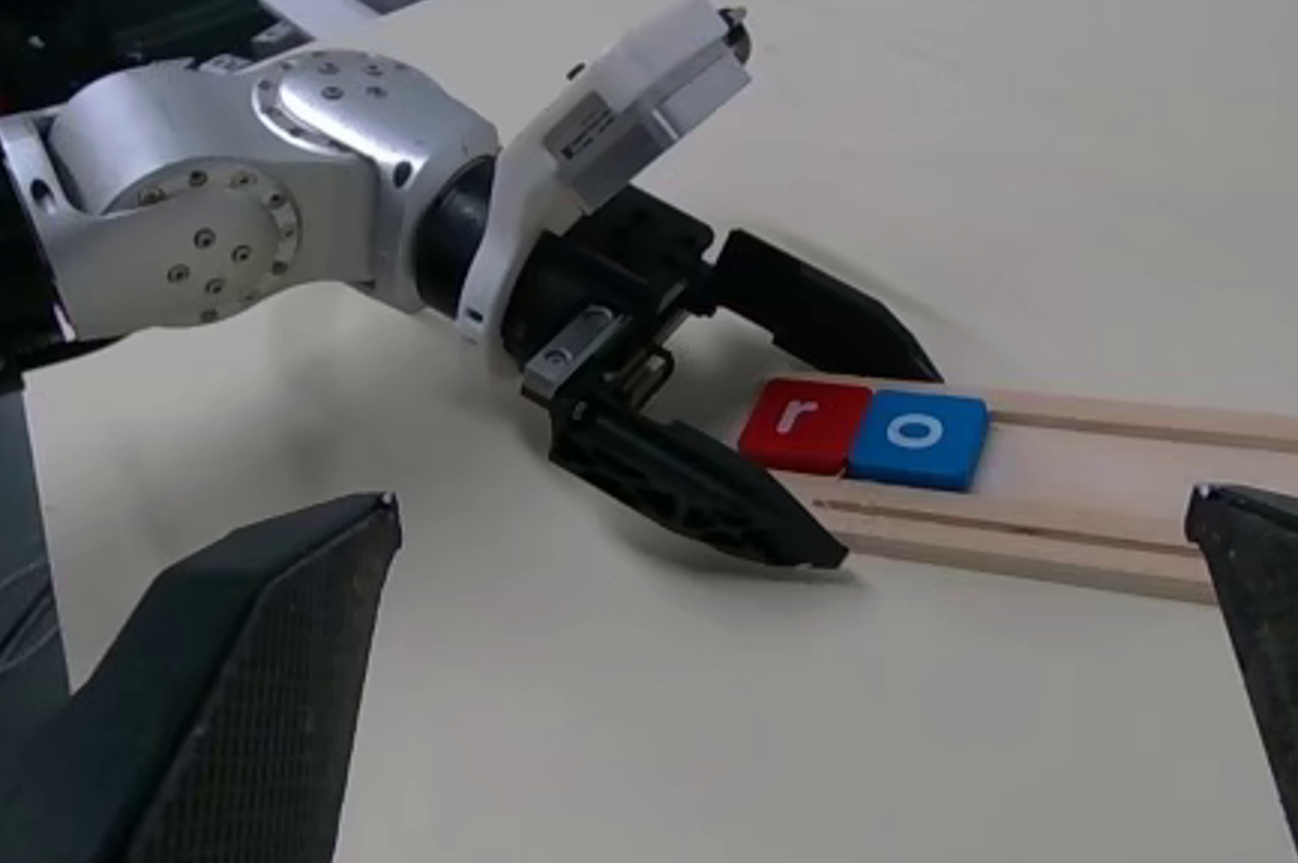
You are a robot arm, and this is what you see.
To pick up the red block seen at [801, 427], how wide is it across?
[A] 0.9 cm
[B] 1.6 cm
[C] 2.9 cm
Answer: [C] 2.9 cm
To pick up the blue block seen at [921, 441], how wide is it across?
[A] 3.1 cm
[B] 1.7 cm
Answer: [A] 3.1 cm
camera to the wooden tray seen at [1089, 480] distance pls
[A] 13.4 cm
[B] 29.2 cm
Answer: [B] 29.2 cm
